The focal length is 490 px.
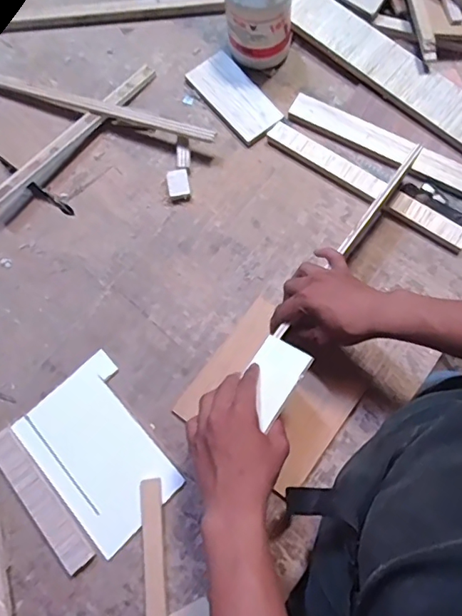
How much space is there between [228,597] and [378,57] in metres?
0.717

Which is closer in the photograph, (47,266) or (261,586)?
(261,586)

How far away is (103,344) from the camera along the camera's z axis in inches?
26.48

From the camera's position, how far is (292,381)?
512 millimetres

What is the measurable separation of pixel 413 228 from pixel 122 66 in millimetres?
535

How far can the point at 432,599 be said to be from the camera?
0.839ft

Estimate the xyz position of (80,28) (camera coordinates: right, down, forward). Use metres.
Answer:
(-0.252, -0.474, 0.811)

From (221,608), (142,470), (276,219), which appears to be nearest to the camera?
(221,608)

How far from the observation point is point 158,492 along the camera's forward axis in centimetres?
61.9

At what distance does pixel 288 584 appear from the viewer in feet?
1.921

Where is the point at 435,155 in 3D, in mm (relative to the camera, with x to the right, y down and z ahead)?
(305, -228, 682)

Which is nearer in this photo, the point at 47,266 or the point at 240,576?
the point at 240,576

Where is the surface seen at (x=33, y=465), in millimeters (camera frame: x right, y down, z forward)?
(-240, 191, 637)

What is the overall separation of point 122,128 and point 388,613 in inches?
27.65

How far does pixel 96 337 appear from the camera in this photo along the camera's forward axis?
676 millimetres

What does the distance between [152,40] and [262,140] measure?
10.59 inches

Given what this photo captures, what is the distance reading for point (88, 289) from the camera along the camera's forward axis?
2.282 feet

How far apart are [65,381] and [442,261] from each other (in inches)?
21.24

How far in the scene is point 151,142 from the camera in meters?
0.743

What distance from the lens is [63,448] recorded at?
2.111 feet

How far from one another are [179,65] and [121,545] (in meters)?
0.693

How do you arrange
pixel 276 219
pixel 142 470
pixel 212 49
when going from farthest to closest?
pixel 212 49
pixel 276 219
pixel 142 470

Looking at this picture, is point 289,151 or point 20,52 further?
point 20,52
